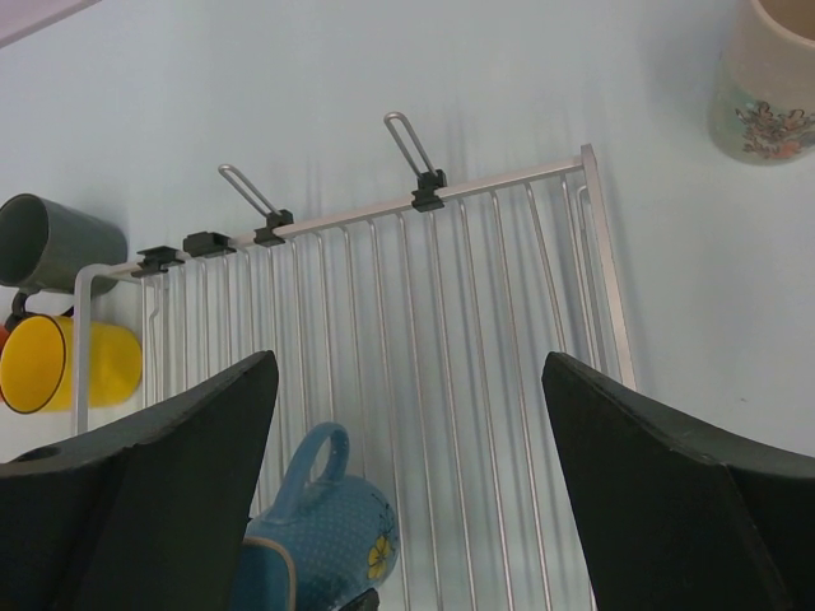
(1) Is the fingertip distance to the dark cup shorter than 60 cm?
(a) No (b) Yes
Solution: b
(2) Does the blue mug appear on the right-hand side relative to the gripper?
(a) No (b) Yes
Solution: a
